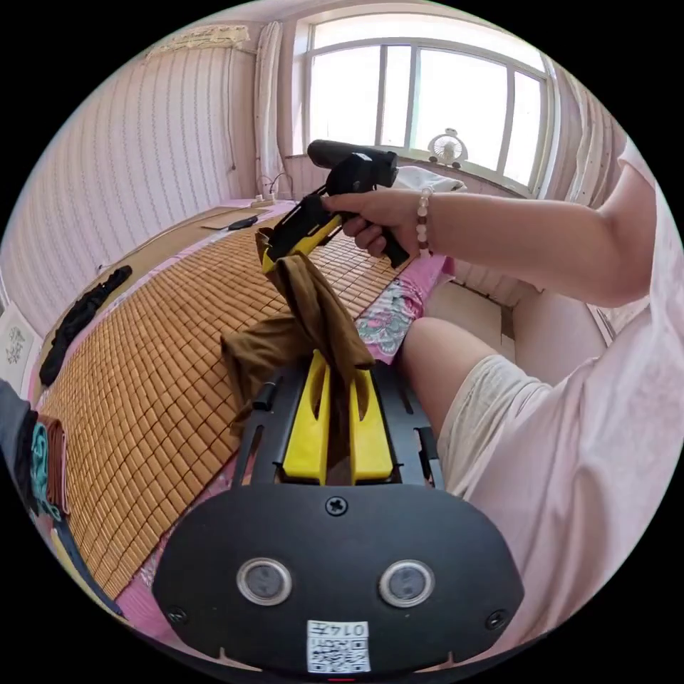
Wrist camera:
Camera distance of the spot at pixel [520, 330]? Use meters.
The spot at pixel [520, 330] sits about 1.337 meters away.

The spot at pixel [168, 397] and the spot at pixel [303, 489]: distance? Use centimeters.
About 49.5 centimeters, straight-line.

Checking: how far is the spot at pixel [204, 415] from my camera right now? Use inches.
I'd say 13.2 inches.

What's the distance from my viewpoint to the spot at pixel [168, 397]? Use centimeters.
About 34.6 centimeters.

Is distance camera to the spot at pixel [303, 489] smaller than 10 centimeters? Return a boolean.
true

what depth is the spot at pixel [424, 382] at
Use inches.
16.0 inches or so.

